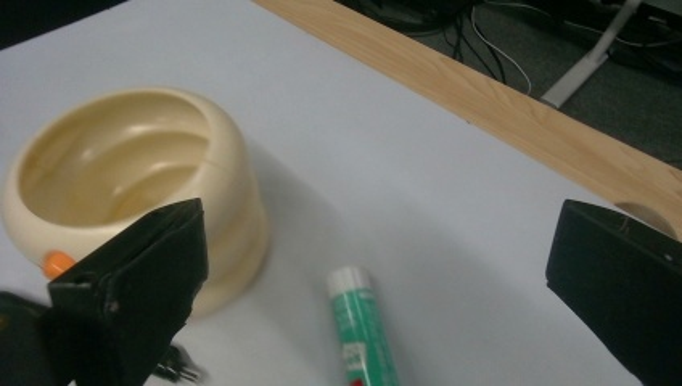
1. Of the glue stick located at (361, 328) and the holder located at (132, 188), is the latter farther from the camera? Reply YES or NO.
YES
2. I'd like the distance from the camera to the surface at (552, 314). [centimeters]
21 centimeters
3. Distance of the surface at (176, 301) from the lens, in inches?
3 inches
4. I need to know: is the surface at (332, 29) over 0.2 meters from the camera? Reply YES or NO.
YES
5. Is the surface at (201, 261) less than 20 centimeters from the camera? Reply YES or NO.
YES
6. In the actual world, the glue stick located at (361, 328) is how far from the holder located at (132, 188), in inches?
6 inches
